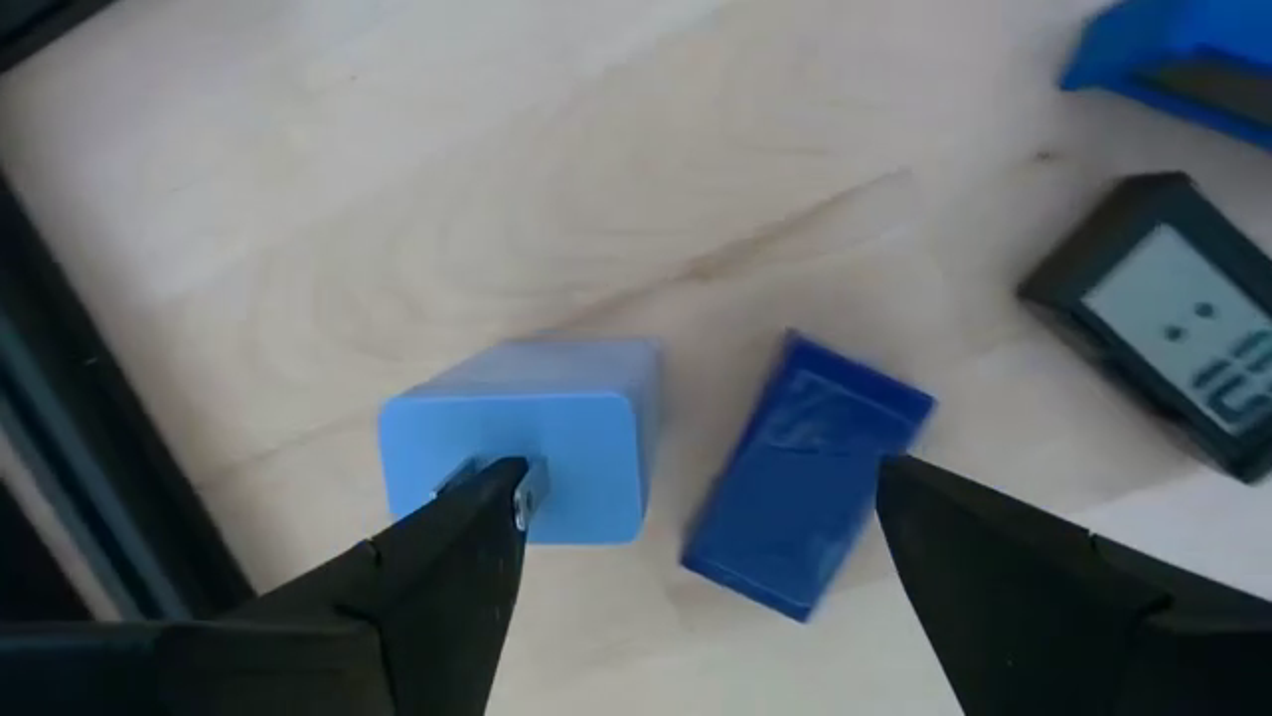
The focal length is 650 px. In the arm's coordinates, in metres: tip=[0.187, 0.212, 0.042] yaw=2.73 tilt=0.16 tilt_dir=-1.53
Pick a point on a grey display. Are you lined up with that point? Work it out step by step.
Grey display: at (1175, 317)
Spot straight below the gripper: (698, 402)
Offset right in the image ≈ 0.096 m
Offset up in the image ≈ 0.025 m
Image right, in the arm's axes = (cos(yaw), sin(yaw)) = (cos(2.73), sin(2.73)) = (-0.916, 0.400)
Image up, in the arm's axes = (-sin(yaw), cos(yaw)) = (-0.400, -0.916)
Move = offset right × image right + offset up × image up = 0.096 × (-0.916, 0.400) + 0.025 × (-0.400, -0.916) = (-0.098, 0.015) m
New position = tip + move = (0.187, 0.212) + (-0.098, 0.015) = (0.089, 0.227) m
Length of the move = √((-0.098)² + 0.015²) = 0.099 m
Lined up (within 0.02 m)? 0.099 ≥ 0.02, so no
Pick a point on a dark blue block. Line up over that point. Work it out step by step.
Dark blue block: at (807, 474)
Spot straight below the gripper: (698, 402)
Offset right in the image ≈ 0.024 m
Offset up in the image ≈ -0.012 m
Image right, in the arm's axes = (cos(yaw), sin(yaw)) = (cos(2.73), sin(2.73)) = (-0.916, 0.400)
Image up, in the arm's axes = (-sin(yaw), cos(yaw)) = (-0.400, -0.916)
Move = offset right × image right + offset up × image up = 0.024 × (-0.916, 0.400) + (-0.012) × (-0.400, -0.916) = (-0.017, 0.021) m
New position = tip + move = (0.187, 0.212) + (-0.017, 0.021) = (0.170, 0.233) m
Length of the move = √((-0.017)² + 0.021²) = 0.027 m
Already lined up (within 0.02 m)? 0.027 ≥ 0.02, so no
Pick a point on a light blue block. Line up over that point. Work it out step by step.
Light blue block: at (529, 442)
Spot straight below the gripper: (698, 402)
Offset right in the image ≈ -0.029 m
Offset up in the image ≈ 0.007 m, ignoring height (the point only appears below the landing spot because of the viewpoint)
Image right, in the arm's axes = (cos(yaw), sin(yaw)) = (cos(2.73), sin(2.73)) = (-0.916, 0.400)
Image up, in the arm's axes = (-sin(yaw), cos(yaw)) = (-0.400, -0.916)
Move = offset right × image right + offset up × image up = -0.029 × (-0.916, 0.400) + 0.007 × (-0.400, -0.916) = (0.024, -0.018) m
New position = tip + move = (0.187, 0.212) + (0.024, -0.018) = (0.211, 0.194) m
Length of the move = √(0.024² + (-0.018)²) = 0.030 m
Already lined up (within 0.02 m)? 0.030 ≥ 0.02, so no
